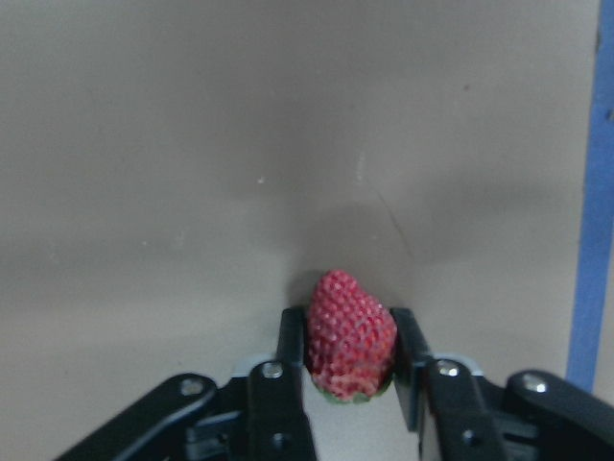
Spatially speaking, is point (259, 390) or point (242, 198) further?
point (242, 198)

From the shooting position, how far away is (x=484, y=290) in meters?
0.147

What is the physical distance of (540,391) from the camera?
9.9cm

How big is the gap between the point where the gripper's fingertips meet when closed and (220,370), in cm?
4.8

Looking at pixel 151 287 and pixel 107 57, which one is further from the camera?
pixel 151 287

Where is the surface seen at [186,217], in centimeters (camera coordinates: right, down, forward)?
(-4.2, -0.4, 14.6)

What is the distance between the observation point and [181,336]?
0.523 ft

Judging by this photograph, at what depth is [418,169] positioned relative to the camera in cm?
13.6

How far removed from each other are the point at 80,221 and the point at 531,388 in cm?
14.0

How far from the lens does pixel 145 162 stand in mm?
141

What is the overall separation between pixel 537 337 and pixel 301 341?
0.271 ft

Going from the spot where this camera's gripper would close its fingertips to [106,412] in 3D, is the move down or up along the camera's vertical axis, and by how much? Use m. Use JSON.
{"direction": "down", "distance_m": 0.032}

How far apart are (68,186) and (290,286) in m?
0.079

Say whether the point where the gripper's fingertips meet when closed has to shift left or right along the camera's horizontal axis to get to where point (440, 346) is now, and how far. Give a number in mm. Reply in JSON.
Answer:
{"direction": "right", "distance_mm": 32}

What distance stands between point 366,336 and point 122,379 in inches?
3.91

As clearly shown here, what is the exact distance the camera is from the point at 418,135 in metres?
0.133

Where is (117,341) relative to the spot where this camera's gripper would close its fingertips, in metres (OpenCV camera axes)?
(-0.083, 0.002, 0.003)

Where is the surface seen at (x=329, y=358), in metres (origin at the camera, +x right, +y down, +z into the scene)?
(0.004, 0.036, 0.126)

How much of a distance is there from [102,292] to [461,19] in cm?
14.3

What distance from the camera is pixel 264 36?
0.127 m

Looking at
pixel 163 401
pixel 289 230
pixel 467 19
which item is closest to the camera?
pixel 163 401

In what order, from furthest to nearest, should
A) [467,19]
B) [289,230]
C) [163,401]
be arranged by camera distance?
1. [289,230]
2. [467,19]
3. [163,401]

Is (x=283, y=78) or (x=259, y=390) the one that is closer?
(x=259, y=390)

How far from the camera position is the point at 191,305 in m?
0.155

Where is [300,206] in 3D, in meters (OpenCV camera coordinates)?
(-0.004, -0.007, 0.142)

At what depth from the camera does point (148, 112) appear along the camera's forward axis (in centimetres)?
13.6
